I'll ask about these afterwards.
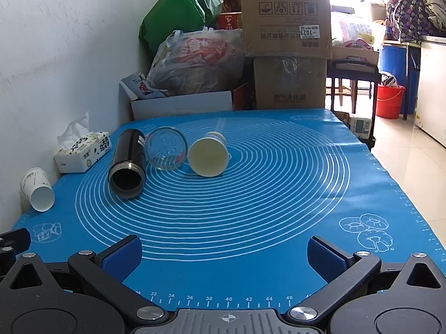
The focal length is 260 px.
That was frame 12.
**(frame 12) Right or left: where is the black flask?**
Left.

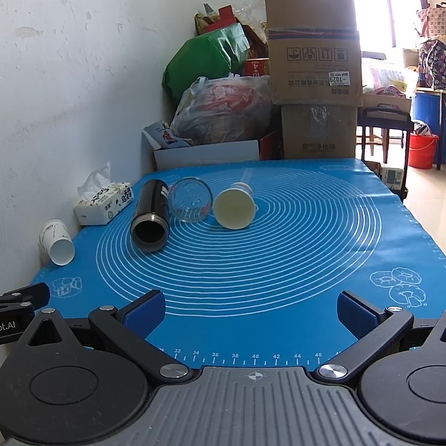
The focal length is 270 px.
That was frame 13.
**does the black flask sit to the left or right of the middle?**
Left.

